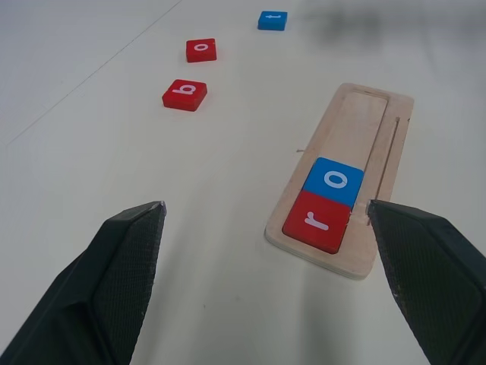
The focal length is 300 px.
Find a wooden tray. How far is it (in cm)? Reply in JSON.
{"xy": [360, 133], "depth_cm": 21.1}
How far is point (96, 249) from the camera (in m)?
0.068
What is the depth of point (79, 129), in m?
0.230
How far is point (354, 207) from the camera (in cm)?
16.6
